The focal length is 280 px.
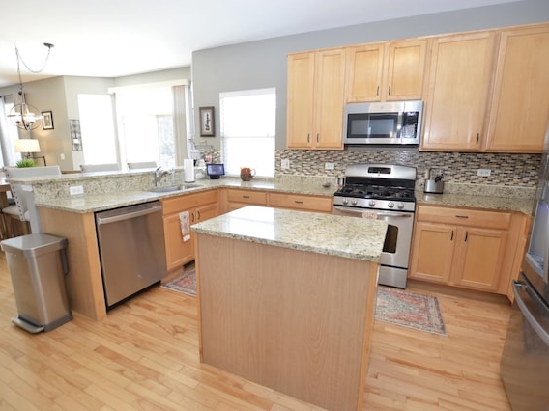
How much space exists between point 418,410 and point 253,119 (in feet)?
11.6

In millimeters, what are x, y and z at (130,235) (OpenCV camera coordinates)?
(-1236, 261, 2387)

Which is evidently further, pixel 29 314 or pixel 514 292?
pixel 29 314

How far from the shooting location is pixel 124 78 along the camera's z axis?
5.61m

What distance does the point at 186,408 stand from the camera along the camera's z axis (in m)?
1.49

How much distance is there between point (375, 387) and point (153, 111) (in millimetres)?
5503

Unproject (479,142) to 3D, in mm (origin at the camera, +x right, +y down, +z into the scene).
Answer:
(1925, -593, 2537)

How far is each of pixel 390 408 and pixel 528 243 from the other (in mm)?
1189

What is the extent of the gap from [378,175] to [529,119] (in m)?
1.36

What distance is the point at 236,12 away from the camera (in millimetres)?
2910

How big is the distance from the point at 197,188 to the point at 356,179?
1.86m

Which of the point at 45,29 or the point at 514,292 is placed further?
the point at 45,29

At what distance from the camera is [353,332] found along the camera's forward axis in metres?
1.31

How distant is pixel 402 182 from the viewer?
307 cm

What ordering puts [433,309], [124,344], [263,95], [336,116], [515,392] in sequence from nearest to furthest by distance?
1. [515,392]
2. [124,344]
3. [433,309]
4. [336,116]
5. [263,95]

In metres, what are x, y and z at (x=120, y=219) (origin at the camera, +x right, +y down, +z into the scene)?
(-1.25, 0.11, 2.26)

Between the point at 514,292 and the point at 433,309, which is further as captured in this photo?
the point at 433,309

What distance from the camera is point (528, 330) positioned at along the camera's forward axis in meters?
1.35

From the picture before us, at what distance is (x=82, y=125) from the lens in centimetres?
583

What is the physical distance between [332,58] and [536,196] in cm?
230

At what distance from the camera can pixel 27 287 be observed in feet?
6.88

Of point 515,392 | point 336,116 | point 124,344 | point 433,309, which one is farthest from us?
point 336,116

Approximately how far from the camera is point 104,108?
19.2ft
